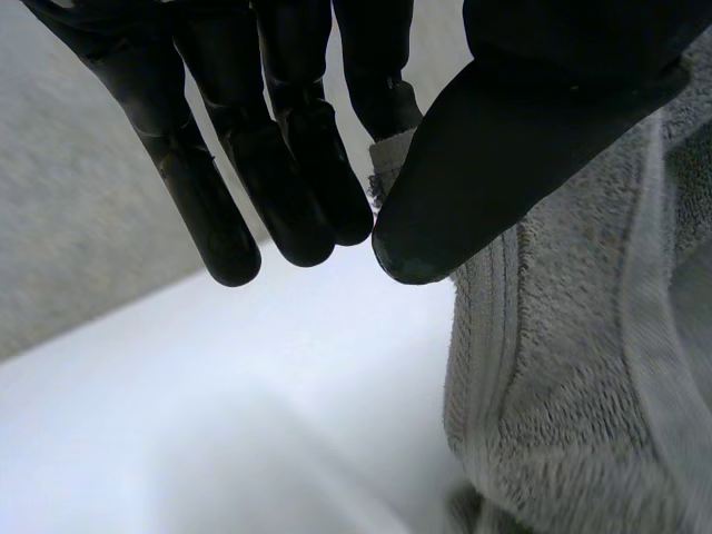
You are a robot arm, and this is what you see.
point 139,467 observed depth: 35.6 centimetres
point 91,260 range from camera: 58.8 centimetres
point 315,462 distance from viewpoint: 31.0 centimetres
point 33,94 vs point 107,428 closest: point 107,428
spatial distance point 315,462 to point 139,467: 15.8 centimetres
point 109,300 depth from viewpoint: 61.1 centimetres
